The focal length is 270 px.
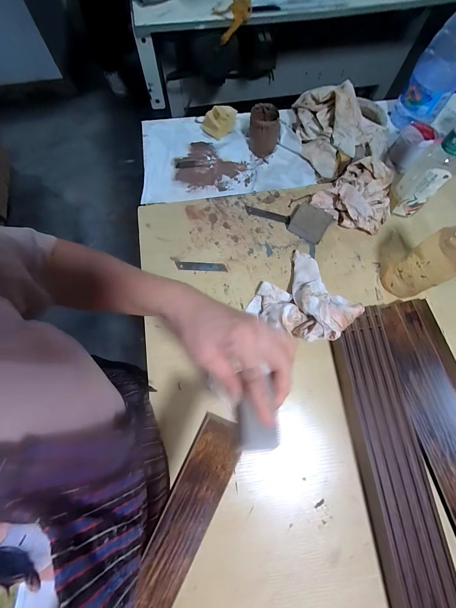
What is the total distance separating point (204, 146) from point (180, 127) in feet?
0.250

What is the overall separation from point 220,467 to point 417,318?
0.415m

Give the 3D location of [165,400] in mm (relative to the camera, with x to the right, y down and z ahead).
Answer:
(-103, 160, 446)

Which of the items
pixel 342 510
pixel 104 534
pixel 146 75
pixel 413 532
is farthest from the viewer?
pixel 146 75

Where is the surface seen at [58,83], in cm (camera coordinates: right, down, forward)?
(-97.9, -127.5, 155.5)

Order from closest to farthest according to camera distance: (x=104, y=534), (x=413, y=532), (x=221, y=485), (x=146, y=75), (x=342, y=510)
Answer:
(x=104, y=534) → (x=221, y=485) → (x=413, y=532) → (x=342, y=510) → (x=146, y=75)

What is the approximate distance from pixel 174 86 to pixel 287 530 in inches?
58.18

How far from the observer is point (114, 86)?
1836mm

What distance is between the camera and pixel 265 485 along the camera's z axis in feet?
1.349

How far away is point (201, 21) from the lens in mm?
713

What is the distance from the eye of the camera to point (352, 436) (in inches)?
16.58

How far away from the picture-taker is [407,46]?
4.066ft

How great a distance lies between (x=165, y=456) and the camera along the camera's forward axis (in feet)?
1.272

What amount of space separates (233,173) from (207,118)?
0.149 metres

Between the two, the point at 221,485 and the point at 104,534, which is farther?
the point at 221,485

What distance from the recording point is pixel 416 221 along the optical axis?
0.556 m

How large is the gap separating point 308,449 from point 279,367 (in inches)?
10.14

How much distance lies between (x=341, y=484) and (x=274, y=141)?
67.3 cm

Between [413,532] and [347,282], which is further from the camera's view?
[347,282]

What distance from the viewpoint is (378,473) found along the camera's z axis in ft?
1.293

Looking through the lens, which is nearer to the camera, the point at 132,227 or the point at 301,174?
the point at 301,174

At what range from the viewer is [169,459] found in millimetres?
388

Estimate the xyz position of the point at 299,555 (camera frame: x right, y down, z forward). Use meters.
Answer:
(0.103, 0.360, 0.385)
